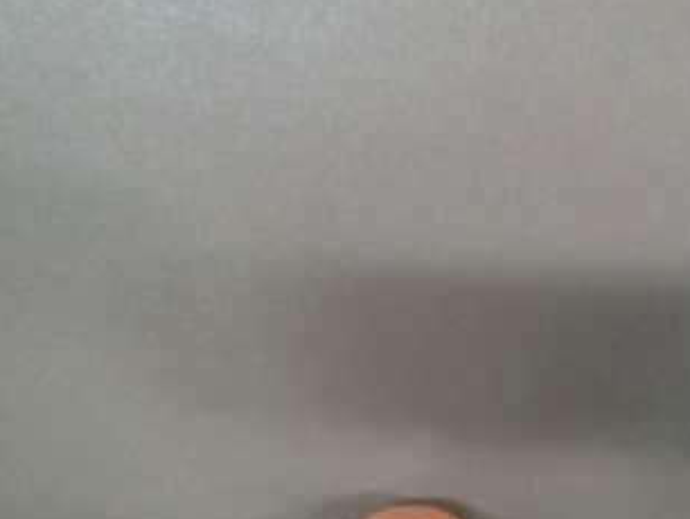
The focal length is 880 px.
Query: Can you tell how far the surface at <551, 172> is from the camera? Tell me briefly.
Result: Around 15.4 cm.
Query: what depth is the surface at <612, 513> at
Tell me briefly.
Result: 16.1 cm, roughly.
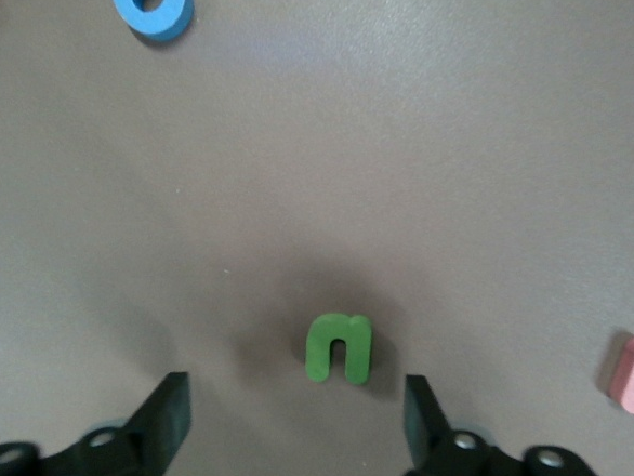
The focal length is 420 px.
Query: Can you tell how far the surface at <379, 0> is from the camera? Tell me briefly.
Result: Around 14.0 cm.
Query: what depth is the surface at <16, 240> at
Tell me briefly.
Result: 16.4 cm, roughly.
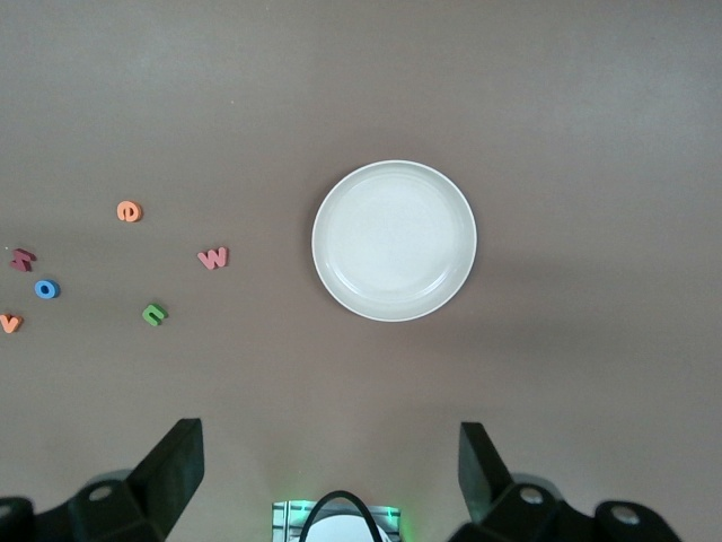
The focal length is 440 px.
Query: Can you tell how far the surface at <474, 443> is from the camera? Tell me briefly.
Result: Around 13.1 cm.
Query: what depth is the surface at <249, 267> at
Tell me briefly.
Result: 55.6 cm, roughly.
